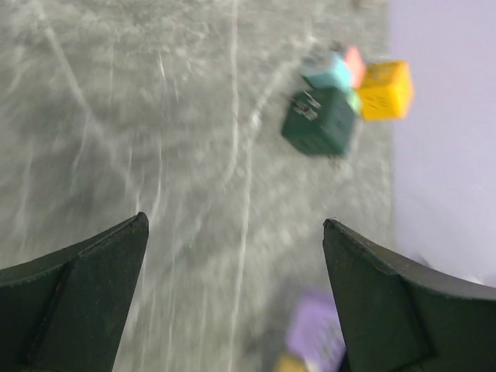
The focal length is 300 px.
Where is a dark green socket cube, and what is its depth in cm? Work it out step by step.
Position in the image: (319, 123)
Opposite edges: (285, 120), (354, 122)
Apparent size = √((354 - 285)² + (122 - 120)²) = 69 px
Actual size ≈ 7.3 cm
Distance from the camera = focal length · actual size / apparent size = 300 · 7.3 / 69 = 31.7 cm
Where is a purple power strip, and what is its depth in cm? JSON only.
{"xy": [314, 340], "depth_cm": 29.0}
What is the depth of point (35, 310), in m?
0.071
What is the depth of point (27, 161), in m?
0.170
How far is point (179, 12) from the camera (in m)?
0.229
